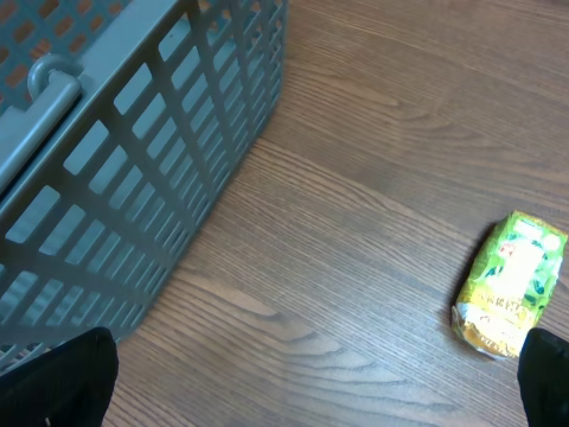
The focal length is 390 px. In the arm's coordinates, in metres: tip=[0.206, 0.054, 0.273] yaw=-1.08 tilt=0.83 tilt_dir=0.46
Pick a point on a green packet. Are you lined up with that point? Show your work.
Green packet: at (505, 294)
Spot straight below the gripper: (300, 361)
Offset right in the image ≈ 0.185 m
Offset up in the image ≈ 0.057 m
Image right, in the arm's axes = (cos(yaw), sin(yaw)) = (cos(-1.08), sin(-1.08)) = (0.471, -0.882)
Image up, in the arm's axes = (-sin(yaw), cos(yaw)) = (0.882, 0.471)
Move = offset right × image right + offset up × image up = 0.185 × (0.471, -0.882) + 0.057 × (0.882, 0.471) = (0.137, -0.136) m
Goal = tip + move = (0.206, 0.054) + (0.137, -0.136) = (0.343, -0.082) m
Distance to move = √(0.137² + (-0.136)²) = 0.193 m
Lined up (within 0.02 m)? 0.193 ≥ 0.02, so no
